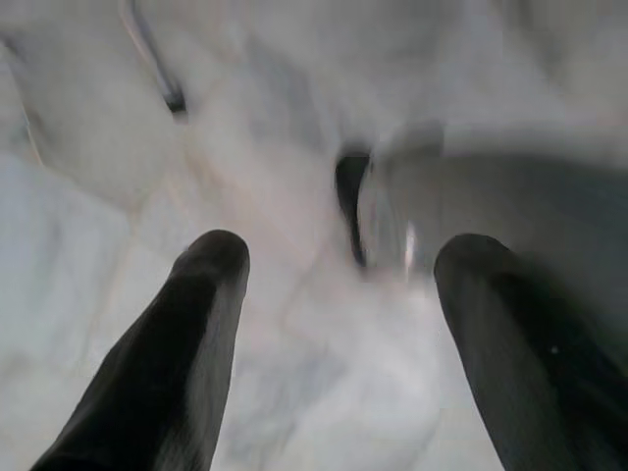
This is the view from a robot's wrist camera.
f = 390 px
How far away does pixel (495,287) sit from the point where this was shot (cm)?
7 cm

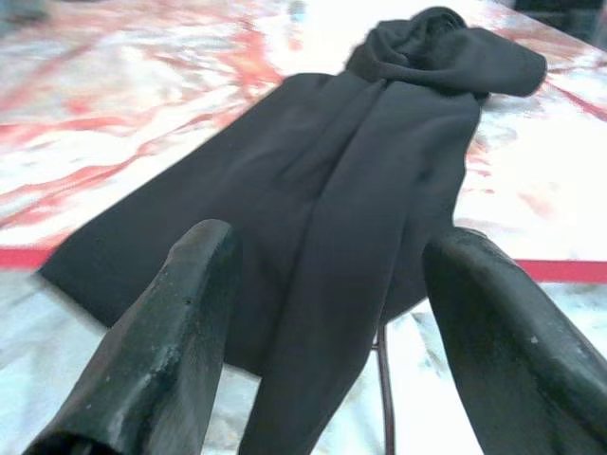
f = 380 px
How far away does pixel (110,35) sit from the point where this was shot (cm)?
51 cm

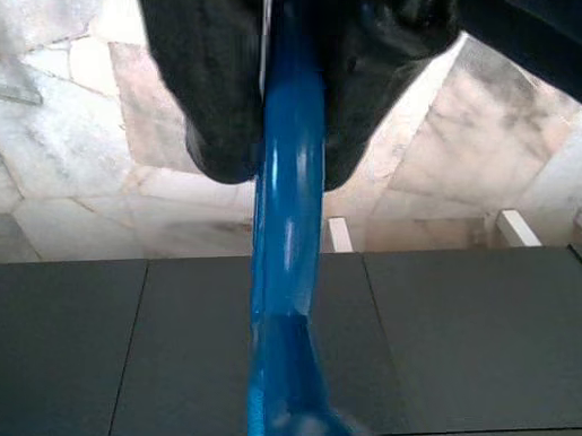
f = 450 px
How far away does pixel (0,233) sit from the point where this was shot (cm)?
101 cm

